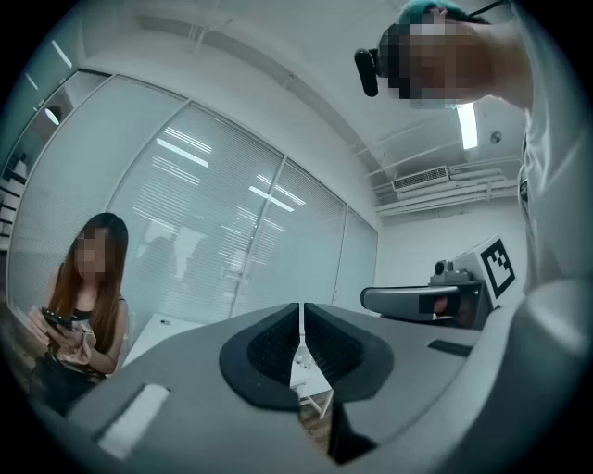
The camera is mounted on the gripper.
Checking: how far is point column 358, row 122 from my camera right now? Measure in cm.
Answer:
166.2 cm
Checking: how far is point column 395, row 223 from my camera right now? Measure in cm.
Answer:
236.9 cm
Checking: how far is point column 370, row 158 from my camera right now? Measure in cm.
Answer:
227.0 cm
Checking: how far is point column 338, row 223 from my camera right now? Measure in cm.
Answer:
174.9 cm
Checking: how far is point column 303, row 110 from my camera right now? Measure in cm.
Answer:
163.7 cm
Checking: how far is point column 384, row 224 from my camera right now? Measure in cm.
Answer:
252.8 cm
